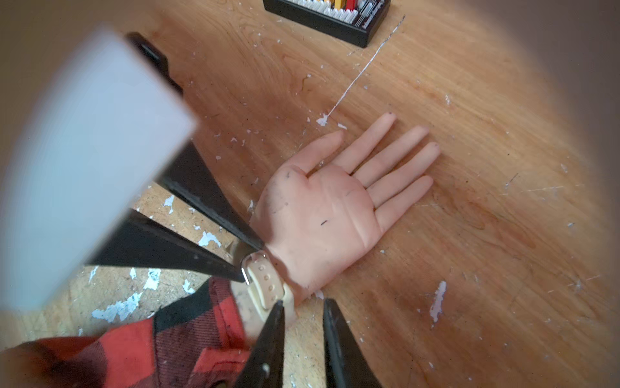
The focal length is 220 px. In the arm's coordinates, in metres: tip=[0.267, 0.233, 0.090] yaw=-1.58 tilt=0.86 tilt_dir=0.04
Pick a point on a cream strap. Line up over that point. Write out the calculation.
Cream strap: at (268, 288)
Where the gripper would land: (309, 301)
Gap right in the image ≈ -0.022 m
Gap up in the image ≈ 0.009 m
Image right, in the arm's axes = (cos(yaw), sin(yaw)) = (cos(-1.58), sin(-1.58)) = (-0.009, -1.000)
Image up, in the arm's axes = (-sin(yaw), cos(yaw)) = (1.000, -0.009)
Move = gap right * image right + gap up * image up = -0.022 * (-0.009, -1.000) + 0.009 * (1.000, -0.009) = (0.009, 0.022) m
New position = tip + move = (0.267, 0.233) + (0.009, 0.022) = (0.276, 0.255) m
Length of the move = sqrt(0.009^2 + 0.022^2) = 0.024 m
Lined up already (within 0.02 m)? 0.024 >= 0.02, so no
